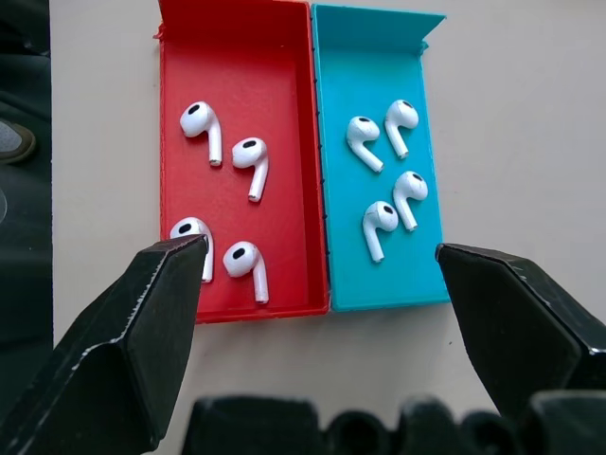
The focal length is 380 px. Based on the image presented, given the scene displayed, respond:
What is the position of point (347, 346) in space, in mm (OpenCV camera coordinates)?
(24, 59, 184)

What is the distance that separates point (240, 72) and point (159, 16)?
0.174 feet

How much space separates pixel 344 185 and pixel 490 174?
89 mm

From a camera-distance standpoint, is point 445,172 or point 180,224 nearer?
point 180,224

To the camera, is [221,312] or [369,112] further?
[369,112]

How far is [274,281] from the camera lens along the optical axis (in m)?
0.181

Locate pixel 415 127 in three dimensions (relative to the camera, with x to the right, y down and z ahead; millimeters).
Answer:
(66, -56, 212)

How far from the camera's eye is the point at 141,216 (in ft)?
0.587

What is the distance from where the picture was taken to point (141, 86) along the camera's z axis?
7.49 inches

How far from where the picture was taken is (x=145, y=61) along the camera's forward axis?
193 millimetres

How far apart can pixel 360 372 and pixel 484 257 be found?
0.121 metres

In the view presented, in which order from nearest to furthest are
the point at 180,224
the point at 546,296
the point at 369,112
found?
1. the point at 546,296
2. the point at 180,224
3. the point at 369,112

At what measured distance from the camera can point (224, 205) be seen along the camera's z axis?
0.185 m

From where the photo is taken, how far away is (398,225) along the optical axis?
0.199m

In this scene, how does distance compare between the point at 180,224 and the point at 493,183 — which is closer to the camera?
the point at 180,224

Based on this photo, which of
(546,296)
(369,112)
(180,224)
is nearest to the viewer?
(546,296)

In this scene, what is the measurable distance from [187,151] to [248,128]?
0.110 feet

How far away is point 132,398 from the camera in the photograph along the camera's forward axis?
0.061m

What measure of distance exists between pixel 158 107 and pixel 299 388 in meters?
0.156

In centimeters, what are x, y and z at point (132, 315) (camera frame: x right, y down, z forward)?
(-2.7, 1.4, 6.0)

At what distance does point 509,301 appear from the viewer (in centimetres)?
7.1

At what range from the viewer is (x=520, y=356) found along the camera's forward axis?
0.069 m

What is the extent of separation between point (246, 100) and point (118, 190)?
7.9 cm
